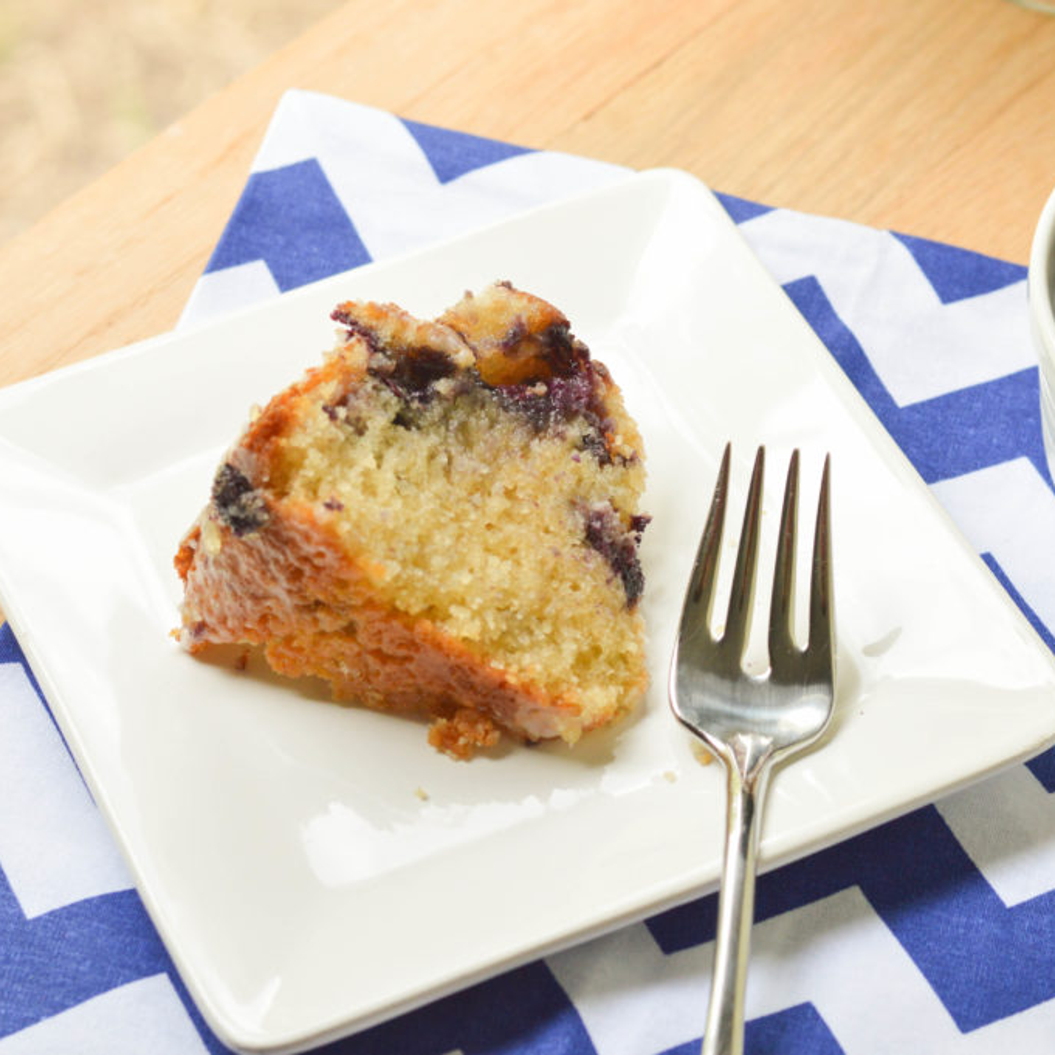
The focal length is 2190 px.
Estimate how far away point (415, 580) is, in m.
0.353
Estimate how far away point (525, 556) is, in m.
0.365
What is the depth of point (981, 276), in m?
0.440
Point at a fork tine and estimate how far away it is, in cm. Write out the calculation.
Location: (784, 573)
Edge pixels: (775, 670), (795, 451)
Size in the image = √((795 - 775)² + (670 - 451)²) = 220 px
Actual size ≈ 3.6 cm
Depth = focal length · actual size / size in the image = 2190 · 3.6 / 220 = 35.8 cm
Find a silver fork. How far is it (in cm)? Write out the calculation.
Location: (750, 705)
Edge pixels: (721, 1052), (764, 453)
Size in the image = √((764 - 721)² + (1052 - 453)²) = 601 px
Actual size ≈ 9.7 cm
Depth = focal length · actual size / size in the image = 2190 · 9.7 / 601 = 35.3 cm
